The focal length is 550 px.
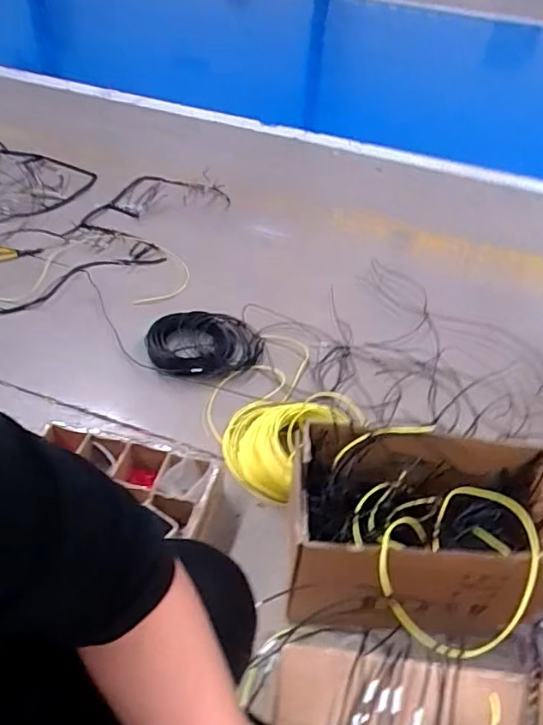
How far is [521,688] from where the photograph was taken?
1.817 feet

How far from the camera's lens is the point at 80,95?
94.69 inches

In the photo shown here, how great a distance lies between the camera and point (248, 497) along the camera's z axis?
1038 mm

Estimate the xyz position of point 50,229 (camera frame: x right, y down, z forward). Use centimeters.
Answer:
(-62.6, -37.8, 157.0)

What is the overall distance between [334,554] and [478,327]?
92.8 cm

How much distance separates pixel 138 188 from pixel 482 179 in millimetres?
1320

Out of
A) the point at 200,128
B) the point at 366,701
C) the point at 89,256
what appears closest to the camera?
the point at 366,701

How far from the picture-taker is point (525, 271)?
1606 millimetres

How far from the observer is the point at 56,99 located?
7.991 ft

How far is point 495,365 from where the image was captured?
1.318 meters

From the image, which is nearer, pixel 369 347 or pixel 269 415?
pixel 269 415

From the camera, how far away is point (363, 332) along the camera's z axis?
4.749 feet

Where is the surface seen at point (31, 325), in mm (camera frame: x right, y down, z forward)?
(-578, -90, 1330)

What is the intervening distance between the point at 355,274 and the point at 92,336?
73.0cm

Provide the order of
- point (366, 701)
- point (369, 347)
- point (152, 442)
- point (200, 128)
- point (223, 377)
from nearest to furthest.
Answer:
point (366, 701), point (152, 442), point (223, 377), point (369, 347), point (200, 128)

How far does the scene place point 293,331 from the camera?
54.02 inches

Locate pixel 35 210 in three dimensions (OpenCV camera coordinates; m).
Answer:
(-0.703, -0.453, 1.648)

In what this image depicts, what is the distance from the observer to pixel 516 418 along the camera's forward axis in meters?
1.222

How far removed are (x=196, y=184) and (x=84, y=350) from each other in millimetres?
833

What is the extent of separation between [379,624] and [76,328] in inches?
38.07

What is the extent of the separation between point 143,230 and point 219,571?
1314 mm

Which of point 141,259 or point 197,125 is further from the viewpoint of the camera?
point 197,125
